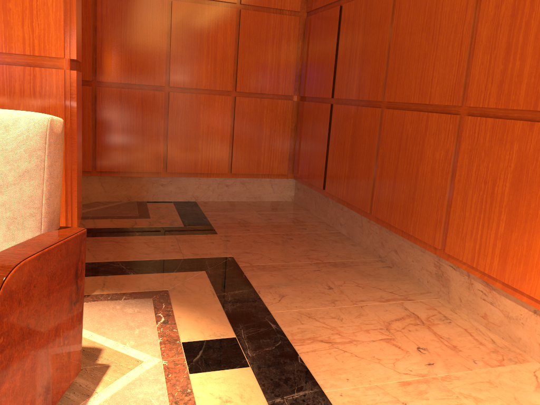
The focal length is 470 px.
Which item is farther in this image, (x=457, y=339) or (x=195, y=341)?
(x=457, y=339)

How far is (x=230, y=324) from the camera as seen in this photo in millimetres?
2212

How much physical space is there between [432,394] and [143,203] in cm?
322

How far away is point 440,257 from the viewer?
2.66 metres

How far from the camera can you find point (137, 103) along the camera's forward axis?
4.23m

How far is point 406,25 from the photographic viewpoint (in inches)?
116

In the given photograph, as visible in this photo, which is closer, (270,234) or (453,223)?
(453,223)

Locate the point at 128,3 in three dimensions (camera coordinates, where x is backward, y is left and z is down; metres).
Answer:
(-4.05, 1.22, -1.56)

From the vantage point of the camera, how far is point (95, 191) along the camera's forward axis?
4314mm

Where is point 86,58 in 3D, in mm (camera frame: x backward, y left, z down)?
(-4030, 1580, -1078)

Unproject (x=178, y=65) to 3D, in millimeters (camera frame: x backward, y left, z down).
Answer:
(-4270, 836, -1084)

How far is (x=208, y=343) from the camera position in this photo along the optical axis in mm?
2030

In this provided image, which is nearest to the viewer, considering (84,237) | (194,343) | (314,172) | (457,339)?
(84,237)

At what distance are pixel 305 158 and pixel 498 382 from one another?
9.44ft

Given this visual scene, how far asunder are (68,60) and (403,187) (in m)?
2.04

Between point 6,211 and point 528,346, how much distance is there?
2211 millimetres

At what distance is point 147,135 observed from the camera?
170 inches

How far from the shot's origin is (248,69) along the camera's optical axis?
4.48 m

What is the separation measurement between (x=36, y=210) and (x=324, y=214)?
2974mm

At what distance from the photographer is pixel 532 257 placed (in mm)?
2042

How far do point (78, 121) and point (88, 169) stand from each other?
2134 mm

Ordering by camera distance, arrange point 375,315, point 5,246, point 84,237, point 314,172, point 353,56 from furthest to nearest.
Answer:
point 314,172
point 353,56
point 375,315
point 84,237
point 5,246

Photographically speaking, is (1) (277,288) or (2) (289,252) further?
(2) (289,252)
